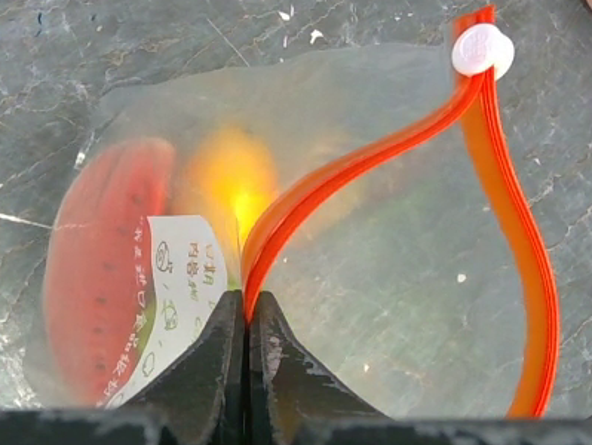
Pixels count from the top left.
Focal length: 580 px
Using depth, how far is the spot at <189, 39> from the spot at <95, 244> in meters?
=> 0.143
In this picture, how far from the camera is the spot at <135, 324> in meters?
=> 0.342
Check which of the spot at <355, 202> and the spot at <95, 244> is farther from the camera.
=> spot at <355, 202>
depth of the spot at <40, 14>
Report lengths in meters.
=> 0.340
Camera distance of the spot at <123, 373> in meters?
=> 0.342
